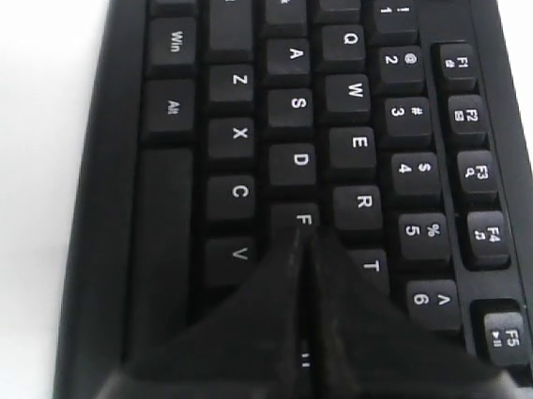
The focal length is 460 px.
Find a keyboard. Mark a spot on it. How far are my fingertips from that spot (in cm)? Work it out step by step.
Where the fingertips would meet: pixel (305, 284), depth ≈ 12.0 cm
Keyboard: pixel (236, 90), depth ≈ 15.1 cm
Ahead = object depth - fingertip depth = 15.1 - 12.0 = 3.1 cm
Right of the fingertips ≈ -2.2 cm
Down from the fingertips ≈ -5.5 cm
Distance = √(ahead² + right² + down²) = √(3.1² + (-2.2)² + (-5.5)²) = 6.7 cm
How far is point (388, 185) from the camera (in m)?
0.142
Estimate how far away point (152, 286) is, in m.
0.133
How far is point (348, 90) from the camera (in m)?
0.151
